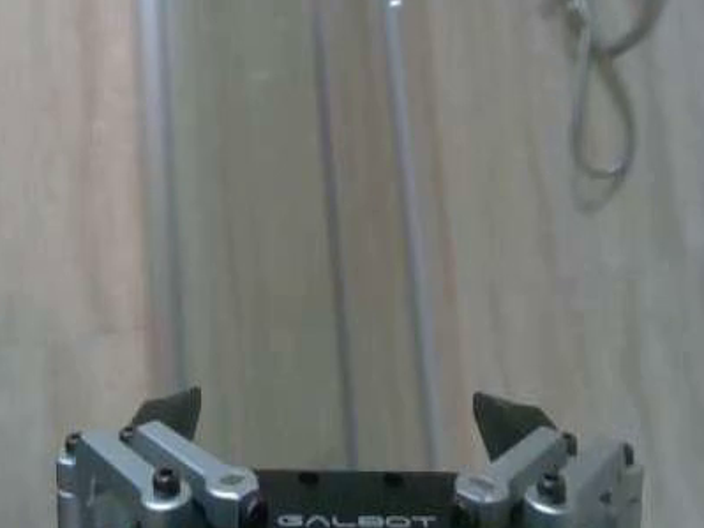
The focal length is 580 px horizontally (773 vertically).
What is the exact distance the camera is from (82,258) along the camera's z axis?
0.855m

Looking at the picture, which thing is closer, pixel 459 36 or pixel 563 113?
pixel 563 113

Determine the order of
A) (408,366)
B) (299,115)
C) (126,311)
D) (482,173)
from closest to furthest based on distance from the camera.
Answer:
(408,366) < (299,115) < (126,311) < (482,173)

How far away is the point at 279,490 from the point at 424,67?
1490 millimetres

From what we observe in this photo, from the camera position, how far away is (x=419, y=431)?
2.112 ft

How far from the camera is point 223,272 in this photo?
877 mm

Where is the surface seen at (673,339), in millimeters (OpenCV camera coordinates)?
(655, 114, 1235)

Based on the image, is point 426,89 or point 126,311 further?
point 426,89

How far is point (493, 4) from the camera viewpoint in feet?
4.880

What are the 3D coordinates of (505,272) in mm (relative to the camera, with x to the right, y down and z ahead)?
(378, 13, 1462)

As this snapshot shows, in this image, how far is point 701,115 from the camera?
1203 mm

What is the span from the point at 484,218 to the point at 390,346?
90.1 centimetres

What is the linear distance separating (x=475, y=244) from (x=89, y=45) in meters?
0.997

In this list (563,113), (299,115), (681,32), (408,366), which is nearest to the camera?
(408,366)

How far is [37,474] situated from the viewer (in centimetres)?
78.4

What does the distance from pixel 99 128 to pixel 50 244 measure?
0.539ft

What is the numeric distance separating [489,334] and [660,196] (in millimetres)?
453

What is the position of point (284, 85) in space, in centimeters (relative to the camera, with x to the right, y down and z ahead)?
(-9.1, -18.0, 76.0)

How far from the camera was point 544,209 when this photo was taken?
1403 mm

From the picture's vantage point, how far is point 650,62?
1262mm

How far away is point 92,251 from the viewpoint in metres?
0.866

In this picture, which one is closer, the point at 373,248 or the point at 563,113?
the point at 373,248

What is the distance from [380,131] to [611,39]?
34.60 inches
